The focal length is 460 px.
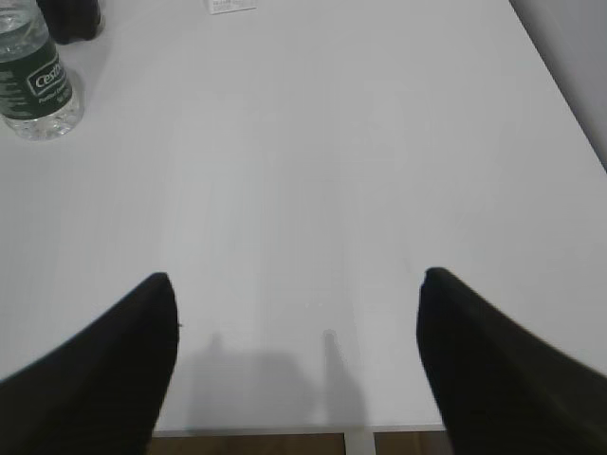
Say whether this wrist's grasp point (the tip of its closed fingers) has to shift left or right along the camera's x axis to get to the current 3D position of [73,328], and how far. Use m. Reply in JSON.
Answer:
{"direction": "left", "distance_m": 0.142}

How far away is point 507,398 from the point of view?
0.08 m

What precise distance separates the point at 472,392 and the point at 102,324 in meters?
0.07

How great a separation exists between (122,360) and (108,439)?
1.3cm

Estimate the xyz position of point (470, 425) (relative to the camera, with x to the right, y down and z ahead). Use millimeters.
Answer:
(33, 42, 92)

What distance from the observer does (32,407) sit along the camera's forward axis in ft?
0.21

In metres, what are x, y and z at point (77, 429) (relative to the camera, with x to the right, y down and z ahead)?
(-0.033, 0.032, 0.069)

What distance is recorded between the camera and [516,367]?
0.249 feet

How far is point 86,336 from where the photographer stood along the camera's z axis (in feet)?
0.29

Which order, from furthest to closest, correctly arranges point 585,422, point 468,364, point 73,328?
1. point 73,328
2. point 468,364
3. point 585,422

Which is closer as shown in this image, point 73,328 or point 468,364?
point 468,364

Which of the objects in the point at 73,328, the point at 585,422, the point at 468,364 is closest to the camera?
the point at 585,422

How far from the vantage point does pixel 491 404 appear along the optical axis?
8.3 cm

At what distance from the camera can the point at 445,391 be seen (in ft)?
0.34

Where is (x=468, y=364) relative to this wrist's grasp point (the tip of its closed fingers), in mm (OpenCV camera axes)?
(33, 5, -28)

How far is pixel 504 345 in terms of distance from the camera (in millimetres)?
83

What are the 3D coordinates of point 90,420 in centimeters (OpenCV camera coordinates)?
(-3.4, 3.3, 7.3)

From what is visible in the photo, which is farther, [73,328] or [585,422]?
[73,328]

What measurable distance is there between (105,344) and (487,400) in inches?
2.72

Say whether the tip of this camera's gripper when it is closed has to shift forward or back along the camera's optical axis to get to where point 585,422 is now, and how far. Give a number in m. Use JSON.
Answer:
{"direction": "back", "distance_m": 0.061}

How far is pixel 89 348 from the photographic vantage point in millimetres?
83

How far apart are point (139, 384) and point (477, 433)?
6.7 cm

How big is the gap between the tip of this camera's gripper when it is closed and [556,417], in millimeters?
68

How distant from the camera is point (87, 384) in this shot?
7.3 cm

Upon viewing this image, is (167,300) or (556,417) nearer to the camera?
(556,417)

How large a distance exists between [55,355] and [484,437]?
78 mm
